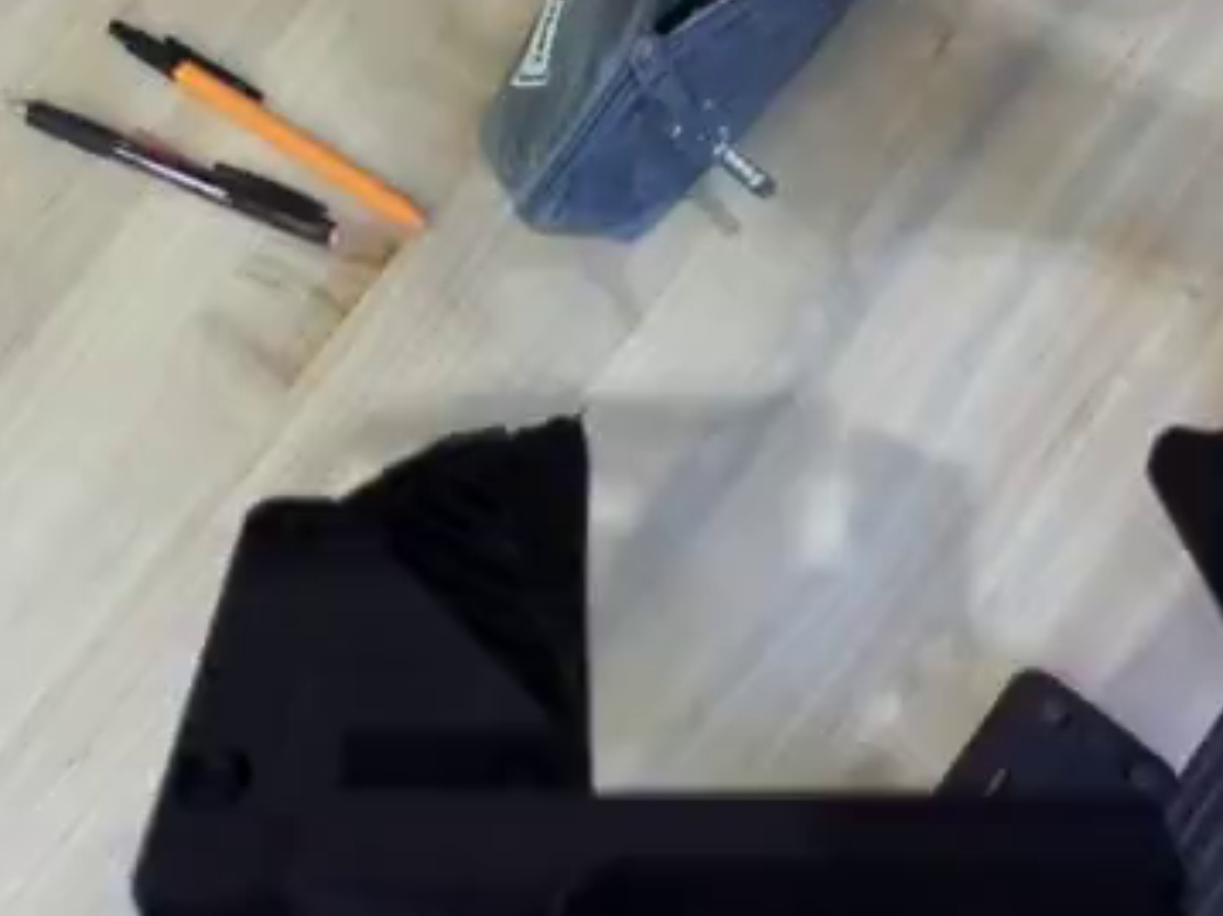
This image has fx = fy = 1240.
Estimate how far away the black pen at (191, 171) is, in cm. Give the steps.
Real size ≈ 13.4 cm
Edge pixels: (16, 99), (335, 230)
Size in the image = √((335 - 16)² + (230 - 99)²) = 345 px
Distance from the camera = focal length × real size / size in the image = 1240 × 13.4 / 345 = 48.2 cm
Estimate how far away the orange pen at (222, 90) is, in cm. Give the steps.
Real size ≈ 14.5 cm
Edge pixels: (113, 21), (425, 218)
Size in the image = √((425 - 113)² + (218 - 21)²) = 369 px
Distance from the camera = focal length × real size / size in the image = 1240 × 14.5 / 369 = 48.7 cm
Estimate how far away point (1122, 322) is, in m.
0.488
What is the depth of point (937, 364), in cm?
48.5
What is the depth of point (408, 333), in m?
0.482
